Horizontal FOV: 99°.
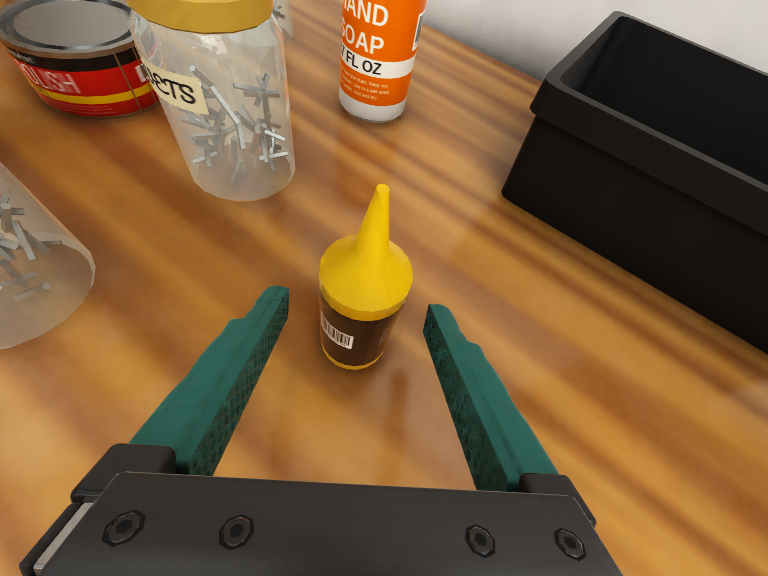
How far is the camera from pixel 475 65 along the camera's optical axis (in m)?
0.429

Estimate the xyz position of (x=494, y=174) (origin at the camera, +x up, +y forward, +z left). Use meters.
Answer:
(0.110, 0.317, -0.107)

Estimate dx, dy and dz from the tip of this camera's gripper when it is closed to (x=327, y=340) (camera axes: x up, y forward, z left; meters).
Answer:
(-0.016, 0.005, 0.017)

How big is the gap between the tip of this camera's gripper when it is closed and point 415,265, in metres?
0.091

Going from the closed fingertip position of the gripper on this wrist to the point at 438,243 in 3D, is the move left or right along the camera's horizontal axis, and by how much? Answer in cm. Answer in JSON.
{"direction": "right", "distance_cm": 5.6}

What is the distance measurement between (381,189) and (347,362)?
11.0 cm

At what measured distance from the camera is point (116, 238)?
0.718 feet

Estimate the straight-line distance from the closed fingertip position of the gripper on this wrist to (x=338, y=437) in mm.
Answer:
71

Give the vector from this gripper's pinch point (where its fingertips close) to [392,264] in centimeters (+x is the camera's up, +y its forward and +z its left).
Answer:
(2.1, -3.8, -1.6)

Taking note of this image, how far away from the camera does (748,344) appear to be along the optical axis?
256 millimetres

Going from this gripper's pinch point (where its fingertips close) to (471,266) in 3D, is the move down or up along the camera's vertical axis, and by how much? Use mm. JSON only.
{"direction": "up", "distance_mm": 28}

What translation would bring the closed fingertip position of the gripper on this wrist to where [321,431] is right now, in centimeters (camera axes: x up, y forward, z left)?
(-6.6, 1.1, 2.1)

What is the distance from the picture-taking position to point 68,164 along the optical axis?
0.245 m

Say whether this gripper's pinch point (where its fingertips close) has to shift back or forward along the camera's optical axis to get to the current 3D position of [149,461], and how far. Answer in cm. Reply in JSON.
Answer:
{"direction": "back", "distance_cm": 10.4}

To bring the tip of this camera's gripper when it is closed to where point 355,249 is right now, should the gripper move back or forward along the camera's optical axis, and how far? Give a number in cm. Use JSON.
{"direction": "back", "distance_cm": 4.4}

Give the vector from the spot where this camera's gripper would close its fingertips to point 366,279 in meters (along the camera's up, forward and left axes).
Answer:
(0.015, -0.042, -0.006)

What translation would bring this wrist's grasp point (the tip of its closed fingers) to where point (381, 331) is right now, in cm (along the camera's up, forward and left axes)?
(-0.9, -1.6, -1.2)

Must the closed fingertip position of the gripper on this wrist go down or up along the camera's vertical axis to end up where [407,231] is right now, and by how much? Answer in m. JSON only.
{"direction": "up", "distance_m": 0.056}

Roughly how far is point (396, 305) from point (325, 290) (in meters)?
0.030

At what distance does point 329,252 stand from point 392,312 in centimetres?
3.7
